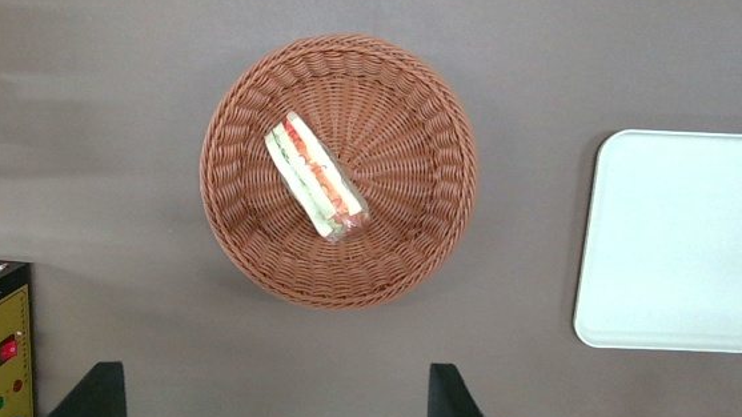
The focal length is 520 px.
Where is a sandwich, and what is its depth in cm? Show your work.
Location: (316, 177)
Edges: (290, 192), (334, 161)
Apparent size = √((334 - 290)² + (192 - 161)²) = 54 px
True size ≈ 5.2 cm
Depth = focal length · true size / apparent size = 520 · 5.2 / 54 = 50.1 cm
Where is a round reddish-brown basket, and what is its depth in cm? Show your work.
Location: (424, 132)
Edges: (200, 171), (477, 171)
Apparent size = 477 - 200 = 277 px
True size ≈ 29.1 cm
Depth = focal length · true size / apparent size = 520 · 29.1 / 277 = 54.6 cm
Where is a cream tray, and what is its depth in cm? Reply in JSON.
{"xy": [668, 239], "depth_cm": 60.9}
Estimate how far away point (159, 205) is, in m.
0.612
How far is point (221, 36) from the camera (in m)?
0.574
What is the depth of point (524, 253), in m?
0.618
